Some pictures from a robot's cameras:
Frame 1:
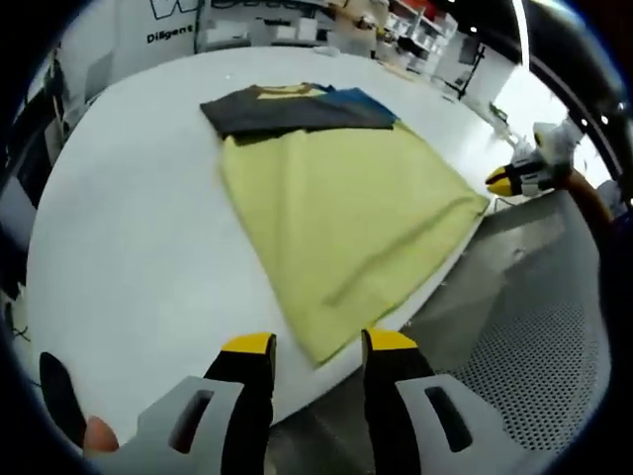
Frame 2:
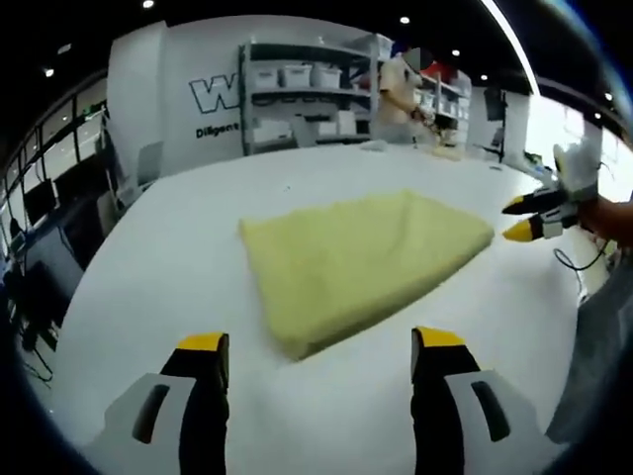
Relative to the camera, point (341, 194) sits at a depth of 42.8 cm.
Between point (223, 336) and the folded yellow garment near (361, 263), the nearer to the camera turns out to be point (223, 336).
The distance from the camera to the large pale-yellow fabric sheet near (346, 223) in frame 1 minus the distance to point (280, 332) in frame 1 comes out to 5.9 cm.
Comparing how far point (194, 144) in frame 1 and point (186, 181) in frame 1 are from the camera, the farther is point (194, 144) in frame 1.
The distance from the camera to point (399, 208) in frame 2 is 35.4 cm.
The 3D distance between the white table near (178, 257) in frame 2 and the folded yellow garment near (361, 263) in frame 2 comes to 25.0 cm.
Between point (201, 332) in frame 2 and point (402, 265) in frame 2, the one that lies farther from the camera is point (402, 265) in frame 2.
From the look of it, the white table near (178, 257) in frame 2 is 25.1 cm from the camera.
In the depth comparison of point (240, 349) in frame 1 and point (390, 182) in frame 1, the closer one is point (240, 349) in frame 1.
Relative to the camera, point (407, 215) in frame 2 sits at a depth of 32.8 cm.
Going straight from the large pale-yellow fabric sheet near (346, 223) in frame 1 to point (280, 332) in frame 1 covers 10.9 cm.
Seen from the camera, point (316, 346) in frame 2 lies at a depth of 14.8 cm.
